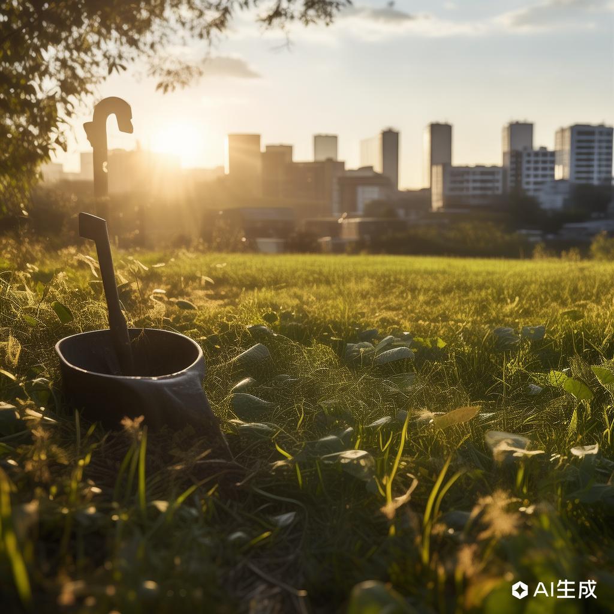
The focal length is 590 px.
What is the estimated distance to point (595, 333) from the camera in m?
3.44

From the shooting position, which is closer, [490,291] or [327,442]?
[327,442]

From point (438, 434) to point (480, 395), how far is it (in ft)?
2.53

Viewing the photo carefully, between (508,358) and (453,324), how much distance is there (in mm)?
874

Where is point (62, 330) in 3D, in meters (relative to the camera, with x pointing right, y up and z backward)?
(-1.25, -0.12, -3.01)

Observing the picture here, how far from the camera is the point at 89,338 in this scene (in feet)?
7.33

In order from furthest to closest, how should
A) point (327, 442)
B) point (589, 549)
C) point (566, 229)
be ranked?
point (566, 229) → point (327, 442) → point (589, 549)

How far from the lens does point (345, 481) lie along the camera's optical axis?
1.69 m

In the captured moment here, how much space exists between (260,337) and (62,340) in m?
1.38

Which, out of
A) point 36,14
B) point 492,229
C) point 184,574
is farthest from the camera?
point 492,229

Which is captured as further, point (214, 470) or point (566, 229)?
point (566, 229)

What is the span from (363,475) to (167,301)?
10.7ft

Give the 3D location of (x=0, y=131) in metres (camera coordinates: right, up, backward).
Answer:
(-2.43, 1.39, -4.66)

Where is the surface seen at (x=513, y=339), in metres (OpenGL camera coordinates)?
(1.12, -0.17, -3.18)

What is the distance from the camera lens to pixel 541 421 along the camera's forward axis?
223 cm

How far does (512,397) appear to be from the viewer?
2.62 m

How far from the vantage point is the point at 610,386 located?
7.52 feet

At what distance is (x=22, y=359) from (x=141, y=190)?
38.0m

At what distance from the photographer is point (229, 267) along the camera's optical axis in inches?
303

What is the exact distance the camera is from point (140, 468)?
132cm

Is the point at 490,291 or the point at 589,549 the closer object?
the point at 589,549

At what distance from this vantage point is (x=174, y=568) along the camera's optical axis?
1.12m

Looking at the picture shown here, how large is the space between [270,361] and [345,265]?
6248 millimetres
